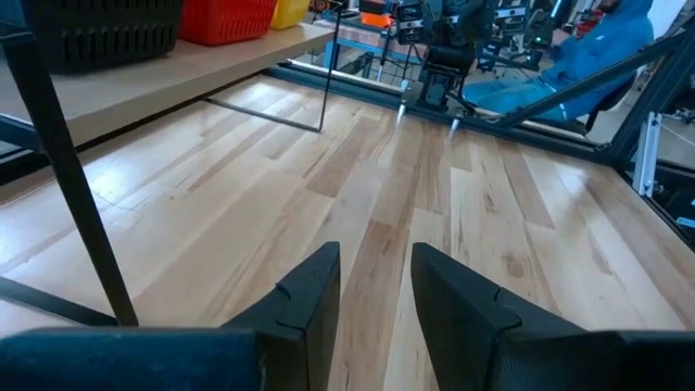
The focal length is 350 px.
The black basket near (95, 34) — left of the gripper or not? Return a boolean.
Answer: True
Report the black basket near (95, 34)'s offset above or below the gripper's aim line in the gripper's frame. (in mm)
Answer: Shift 73 mm up.
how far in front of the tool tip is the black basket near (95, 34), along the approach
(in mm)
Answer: The black basket near (95, 34): 92 mm.
